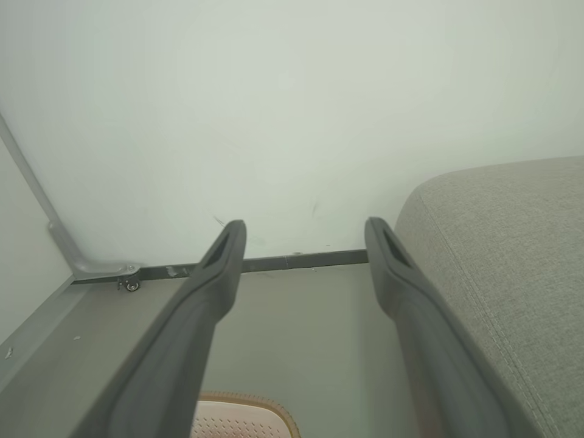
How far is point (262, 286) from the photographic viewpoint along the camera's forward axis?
84.6 cm

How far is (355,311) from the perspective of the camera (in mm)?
720

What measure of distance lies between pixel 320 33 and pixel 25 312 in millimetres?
958

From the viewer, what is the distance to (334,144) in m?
0.71

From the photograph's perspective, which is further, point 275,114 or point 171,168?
point 171,168

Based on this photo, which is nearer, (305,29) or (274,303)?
(305,29)

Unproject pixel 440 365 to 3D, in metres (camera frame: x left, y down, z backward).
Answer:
(-0.032, 0.031, -0.061)

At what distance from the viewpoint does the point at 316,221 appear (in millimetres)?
810

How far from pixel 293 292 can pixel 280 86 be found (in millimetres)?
503

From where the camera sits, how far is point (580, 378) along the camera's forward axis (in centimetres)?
18.9

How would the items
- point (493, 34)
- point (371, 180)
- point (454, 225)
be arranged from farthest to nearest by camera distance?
point (371, 180) > point (493, 34) > point (454, 225)

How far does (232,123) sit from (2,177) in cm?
61.2

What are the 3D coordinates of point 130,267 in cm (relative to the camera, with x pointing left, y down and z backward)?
(49.4, 15.0, -90.7)

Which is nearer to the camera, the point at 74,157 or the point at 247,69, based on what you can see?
the point at 247,69

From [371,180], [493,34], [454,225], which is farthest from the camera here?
[371,180]

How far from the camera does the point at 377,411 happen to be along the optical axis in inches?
20.20

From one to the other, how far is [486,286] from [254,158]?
577mm

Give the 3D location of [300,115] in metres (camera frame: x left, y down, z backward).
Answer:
(-0.020, -0.226, -0.684)

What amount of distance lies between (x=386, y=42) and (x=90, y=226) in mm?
907

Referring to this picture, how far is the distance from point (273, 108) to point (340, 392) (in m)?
0.60

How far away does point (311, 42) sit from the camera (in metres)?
0.61

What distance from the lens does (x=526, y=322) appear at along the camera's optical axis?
0.24 meters

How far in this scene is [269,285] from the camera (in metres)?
0.85
